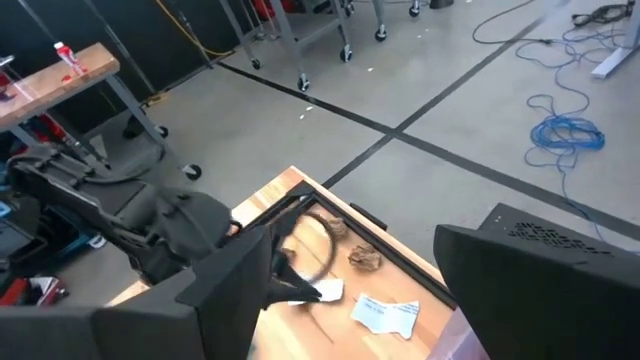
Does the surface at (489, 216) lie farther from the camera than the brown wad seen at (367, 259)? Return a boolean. True
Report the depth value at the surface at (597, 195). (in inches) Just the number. 56.0
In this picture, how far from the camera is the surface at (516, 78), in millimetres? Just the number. 2194
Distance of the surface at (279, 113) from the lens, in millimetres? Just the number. 2924
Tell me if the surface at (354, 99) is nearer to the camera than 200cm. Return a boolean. False
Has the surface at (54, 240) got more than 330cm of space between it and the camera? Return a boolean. False
